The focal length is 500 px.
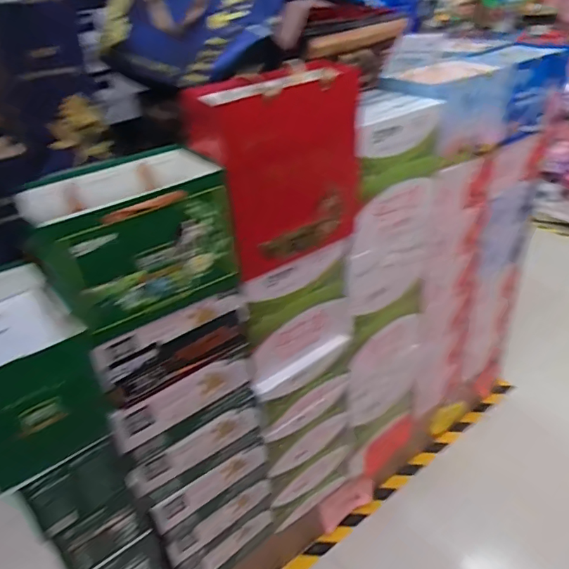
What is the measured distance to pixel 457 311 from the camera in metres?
1.506

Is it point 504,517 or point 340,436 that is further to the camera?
point 504,517

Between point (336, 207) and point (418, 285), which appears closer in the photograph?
point (336, 207)

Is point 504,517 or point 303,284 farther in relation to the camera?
point 504,517

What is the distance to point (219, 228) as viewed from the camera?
0.809 metres

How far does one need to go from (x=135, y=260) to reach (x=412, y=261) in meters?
0.709

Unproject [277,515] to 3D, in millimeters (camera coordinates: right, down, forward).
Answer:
(-18, 603, 1301)

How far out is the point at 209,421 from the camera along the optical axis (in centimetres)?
98.2

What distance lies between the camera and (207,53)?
3.067ft

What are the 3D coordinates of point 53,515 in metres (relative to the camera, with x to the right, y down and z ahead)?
(-0.367, 0.366, 0.791)

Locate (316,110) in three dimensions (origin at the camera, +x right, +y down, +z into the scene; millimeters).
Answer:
(54, -289, 818)

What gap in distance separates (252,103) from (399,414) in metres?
1.080

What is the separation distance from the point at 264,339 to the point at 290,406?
22.5cm

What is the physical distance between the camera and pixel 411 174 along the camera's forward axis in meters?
1.107

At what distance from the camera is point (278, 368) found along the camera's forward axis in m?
1.052

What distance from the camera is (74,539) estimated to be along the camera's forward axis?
84.8 cm

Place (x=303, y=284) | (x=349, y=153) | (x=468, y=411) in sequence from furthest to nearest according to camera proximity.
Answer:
(x=468, y=411)
(x=303, y=284)
(x=349, y=153)

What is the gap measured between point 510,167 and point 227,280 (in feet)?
3.034

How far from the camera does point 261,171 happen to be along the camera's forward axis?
816mm

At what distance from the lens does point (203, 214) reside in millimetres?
783

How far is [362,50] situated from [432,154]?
0.919 feet

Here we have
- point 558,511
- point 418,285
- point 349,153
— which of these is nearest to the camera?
point 349,153

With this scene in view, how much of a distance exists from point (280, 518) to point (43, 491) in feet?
2.379
